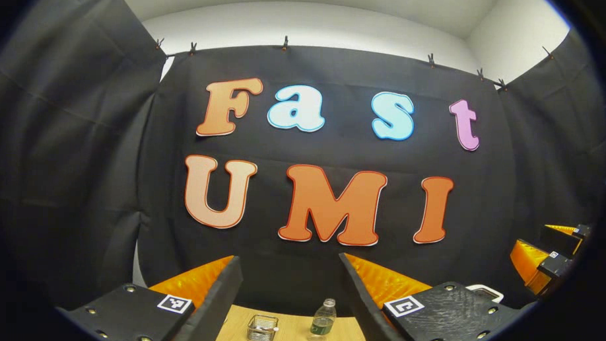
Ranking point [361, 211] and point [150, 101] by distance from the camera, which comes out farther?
It's point [150, 101].
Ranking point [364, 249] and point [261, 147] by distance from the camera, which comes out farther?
It's point [261, 147].
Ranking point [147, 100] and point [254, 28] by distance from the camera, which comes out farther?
It's point [254, 28].
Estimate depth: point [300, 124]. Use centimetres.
Approximately 75.4 centimetres.
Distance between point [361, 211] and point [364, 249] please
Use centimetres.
It comes to 14.5 centimetres.
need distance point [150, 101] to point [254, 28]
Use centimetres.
Close to 88.0 centimetres.
